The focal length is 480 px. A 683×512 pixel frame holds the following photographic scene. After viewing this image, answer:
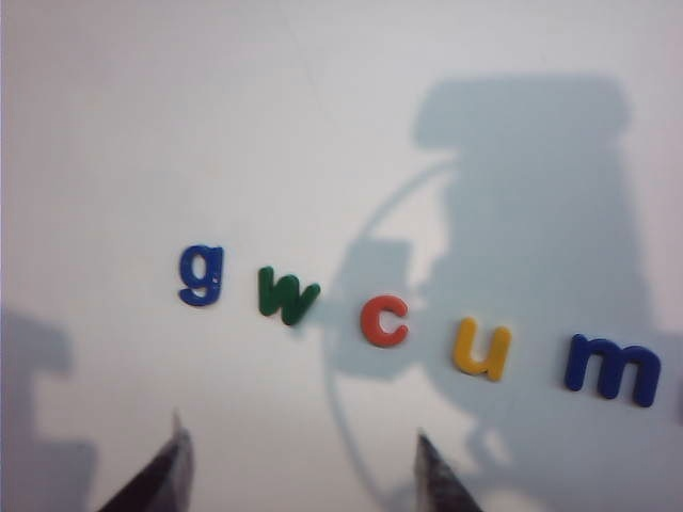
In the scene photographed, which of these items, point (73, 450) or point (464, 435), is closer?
point (464, 435)

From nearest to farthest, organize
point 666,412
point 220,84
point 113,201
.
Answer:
point 666,412 < point 220,84 < point 113,201

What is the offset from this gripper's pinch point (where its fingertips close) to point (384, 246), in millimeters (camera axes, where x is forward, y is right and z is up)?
(132, 26, 41)

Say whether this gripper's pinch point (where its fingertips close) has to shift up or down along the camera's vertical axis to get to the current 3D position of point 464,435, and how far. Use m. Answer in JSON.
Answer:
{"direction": "down", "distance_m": 0.045}

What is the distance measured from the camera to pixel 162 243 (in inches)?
10.33

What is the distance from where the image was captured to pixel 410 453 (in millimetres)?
228

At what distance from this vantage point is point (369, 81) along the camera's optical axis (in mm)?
228

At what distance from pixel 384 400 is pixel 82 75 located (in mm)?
242

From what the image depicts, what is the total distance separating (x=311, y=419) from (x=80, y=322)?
14.7cm

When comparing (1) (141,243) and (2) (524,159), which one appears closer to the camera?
(2) (524,159)

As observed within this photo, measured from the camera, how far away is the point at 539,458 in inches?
8.34

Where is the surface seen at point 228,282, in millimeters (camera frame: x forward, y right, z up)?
(252, -62, -14)

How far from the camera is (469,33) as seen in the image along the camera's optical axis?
0.704 feet

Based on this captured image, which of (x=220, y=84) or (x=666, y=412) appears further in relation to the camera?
(x=220, y=84)

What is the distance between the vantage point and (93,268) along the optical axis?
0.276 metres

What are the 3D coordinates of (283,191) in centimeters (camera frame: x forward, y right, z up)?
(24.2, -3.2, 3.1)

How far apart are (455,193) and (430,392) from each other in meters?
0.092

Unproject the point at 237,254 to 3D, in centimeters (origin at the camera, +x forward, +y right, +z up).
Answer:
(25.0, -5.7, 0.0)

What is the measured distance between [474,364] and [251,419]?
0.386ft

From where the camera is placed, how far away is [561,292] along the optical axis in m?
0.207

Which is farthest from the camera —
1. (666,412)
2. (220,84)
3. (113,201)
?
(113,201)

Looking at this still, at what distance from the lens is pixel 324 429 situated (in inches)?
9.43

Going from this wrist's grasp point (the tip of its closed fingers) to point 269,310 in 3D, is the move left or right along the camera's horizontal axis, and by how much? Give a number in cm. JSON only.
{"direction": "left", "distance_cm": 3.0}

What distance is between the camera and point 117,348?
273mm

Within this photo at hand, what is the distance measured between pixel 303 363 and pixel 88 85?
19.6 centimetres

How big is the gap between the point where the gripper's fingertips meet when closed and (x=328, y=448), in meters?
0.155

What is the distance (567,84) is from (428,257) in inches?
3.65
